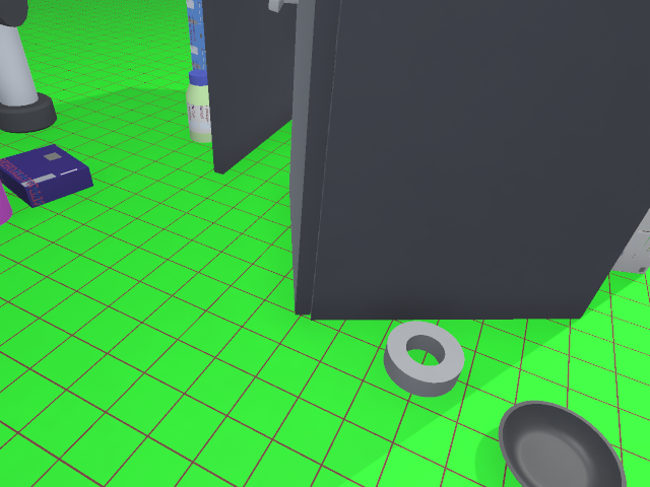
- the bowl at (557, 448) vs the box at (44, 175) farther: The box
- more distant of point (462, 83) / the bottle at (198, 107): The bottle at (198, 107)
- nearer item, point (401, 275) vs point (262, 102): Point (401, 275)
